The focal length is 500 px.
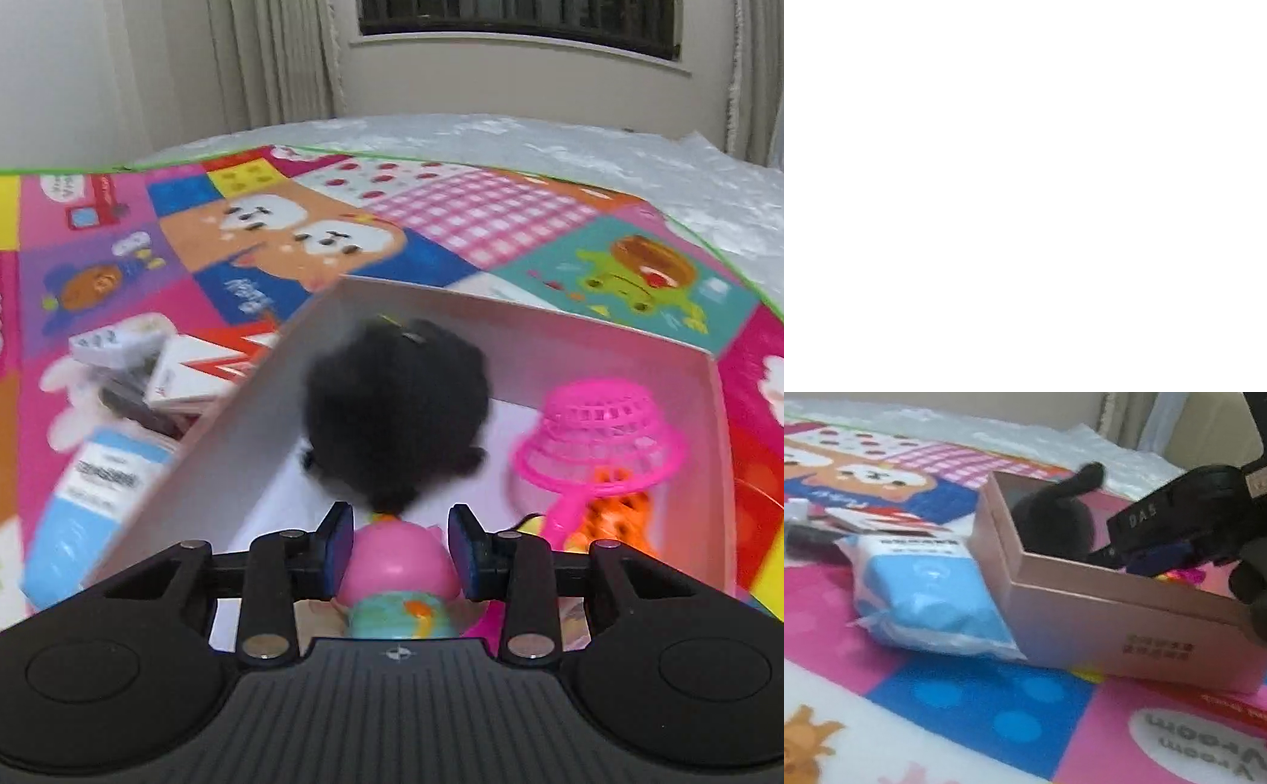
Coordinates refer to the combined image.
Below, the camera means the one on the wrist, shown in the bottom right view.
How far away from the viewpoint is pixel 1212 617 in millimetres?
289

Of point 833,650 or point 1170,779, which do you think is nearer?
point 1170,779

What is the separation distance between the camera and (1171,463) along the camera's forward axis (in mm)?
1666

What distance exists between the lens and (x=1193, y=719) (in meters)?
0.271

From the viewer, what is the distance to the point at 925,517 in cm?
47.4

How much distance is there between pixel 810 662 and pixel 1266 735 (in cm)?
26.6

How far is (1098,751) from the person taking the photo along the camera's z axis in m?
0.226

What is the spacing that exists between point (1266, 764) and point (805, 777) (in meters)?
0.235

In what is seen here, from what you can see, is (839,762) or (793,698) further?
(793,698)

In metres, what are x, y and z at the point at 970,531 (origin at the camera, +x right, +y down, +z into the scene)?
(-0.051, -0.054, 0.466)

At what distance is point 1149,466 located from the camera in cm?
130.1

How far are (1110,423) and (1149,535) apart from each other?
7.485ft

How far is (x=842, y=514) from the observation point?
0.374 m

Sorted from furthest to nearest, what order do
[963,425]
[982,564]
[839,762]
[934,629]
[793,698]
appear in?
1. [963,425]
2. [982,564]
3. [934,629]
4. [793,698]
5. [839,762]

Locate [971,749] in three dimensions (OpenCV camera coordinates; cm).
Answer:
(-2.4, 7.0, 20.7)

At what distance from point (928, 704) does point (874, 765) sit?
0.163 feet

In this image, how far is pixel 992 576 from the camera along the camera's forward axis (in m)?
0.296
